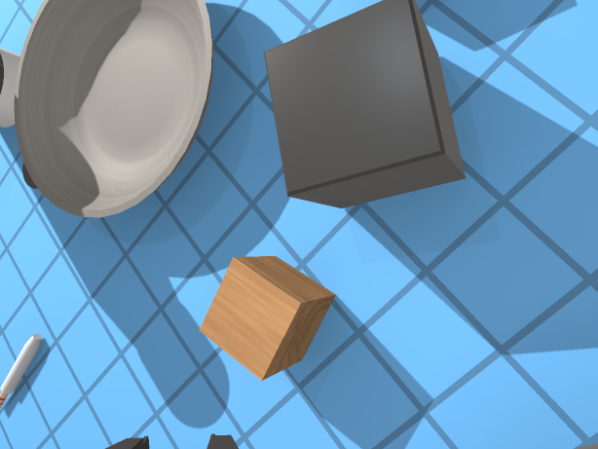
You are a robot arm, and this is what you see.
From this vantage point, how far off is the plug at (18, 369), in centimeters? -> 23.1
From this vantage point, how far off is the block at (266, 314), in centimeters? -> 14.1
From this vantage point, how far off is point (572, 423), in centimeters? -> 12.7
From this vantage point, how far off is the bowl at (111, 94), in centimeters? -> 21.3
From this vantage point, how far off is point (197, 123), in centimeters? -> 16.4
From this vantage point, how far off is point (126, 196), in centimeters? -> 18.9
